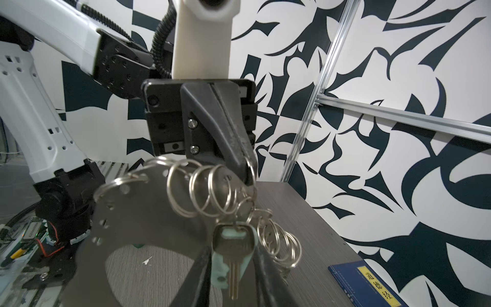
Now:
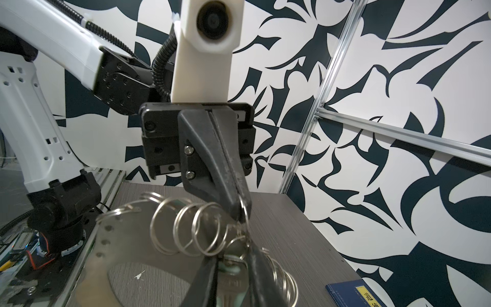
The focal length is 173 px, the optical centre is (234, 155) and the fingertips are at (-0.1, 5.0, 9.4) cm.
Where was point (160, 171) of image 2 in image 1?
[164, 150]
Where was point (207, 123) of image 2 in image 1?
[210, 94]
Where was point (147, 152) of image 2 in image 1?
[151, 129]
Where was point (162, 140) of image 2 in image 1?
[165, 116]
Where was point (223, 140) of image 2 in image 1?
[226, 109]
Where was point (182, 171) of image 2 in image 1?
[187, 146]
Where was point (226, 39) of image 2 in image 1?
[226, 4]
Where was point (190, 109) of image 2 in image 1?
[192, 82]
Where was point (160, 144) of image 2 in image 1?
[164, 120]
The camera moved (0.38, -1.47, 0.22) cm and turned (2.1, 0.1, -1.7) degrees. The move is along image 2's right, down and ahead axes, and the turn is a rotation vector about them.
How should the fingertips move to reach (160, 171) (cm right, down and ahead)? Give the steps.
Same point in image 1: (164, 150)
Lens distortion: small
With the camera's turn undone = (164, 150) rotated by (-2.1, -0.1, 1.7) degrees = (164, 154)
Parallax in y = 154 − 171 = -17 px
Pixels from centre = 154 − 155 = -1 px
Depth = (focal length × move down − pixels from centre × move ahead) / parallax = (173 × (-1.47) − (-1) × 0.22) / (-17) = (-254.31 − (-0.22)) / (-17) = -254.09 / (-17) = 14.9 cm
Right of the camera = (x − centre x) × depth / focal length = (160 − 234) × 14.9 / 173 = -6.4 cm
Down from the camera = (y − centre y) × depth / focal length = (171 − 155) × 14.9 / 173 = 1.4 cm
Offset = (right, down, depth) − fingertips = (-6.4, 1.4, 14.9) − (-0.1, 5.0, 9.4) = (-6.3, -3.6, 5.5) cm
Between the fingers? no
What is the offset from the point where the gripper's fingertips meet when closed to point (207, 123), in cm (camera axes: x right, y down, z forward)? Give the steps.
Same point in image 1: (210, 94)
Lens distortion: small, but non-square pixels can throw off triangulation
Depth by eye ≈ 12.4 cm
Right of the camera = (x − centre x) × depth / focal length = (207 − 234) × 12.4 / 173 = -1.9 cm
Down from the camera = (y − centre y) × depth / focal length = (123 − 155) × 12.4 / 173 = -2.3 cm
Offset = (right, down, depth) − fingertips = (-1.9, -2.3, 12.4) − (-0.1, 5.0, 9.4) = (-1.8, -7.3, 3.0) cm
Between the fingers? no
